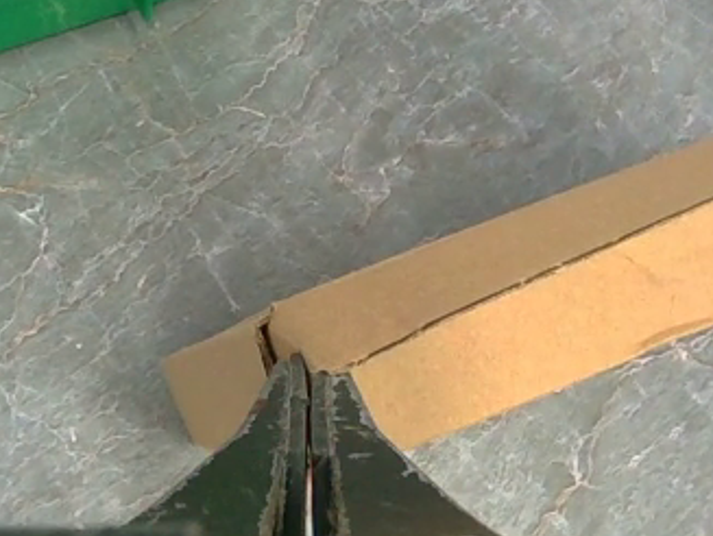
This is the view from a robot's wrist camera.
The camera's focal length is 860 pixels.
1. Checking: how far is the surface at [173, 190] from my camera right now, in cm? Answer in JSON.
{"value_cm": 29.8}
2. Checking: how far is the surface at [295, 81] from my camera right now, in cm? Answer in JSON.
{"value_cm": 32.5}
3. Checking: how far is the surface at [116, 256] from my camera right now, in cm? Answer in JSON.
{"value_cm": 28.6}
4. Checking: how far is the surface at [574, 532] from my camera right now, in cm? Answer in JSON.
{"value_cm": 30.4}
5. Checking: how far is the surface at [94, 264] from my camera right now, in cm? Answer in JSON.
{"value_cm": 28.2}
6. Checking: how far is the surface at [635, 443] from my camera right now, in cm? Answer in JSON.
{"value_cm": 32.1}
